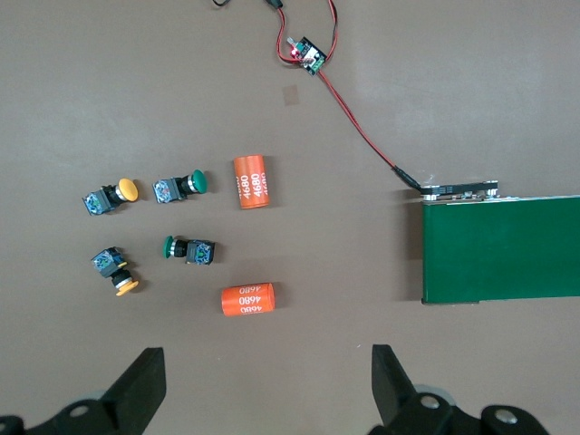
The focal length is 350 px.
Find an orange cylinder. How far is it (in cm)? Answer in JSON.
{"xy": [250, 171], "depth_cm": 54.0}
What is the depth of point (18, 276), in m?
0.621
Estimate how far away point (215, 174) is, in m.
0.581
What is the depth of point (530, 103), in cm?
54.0
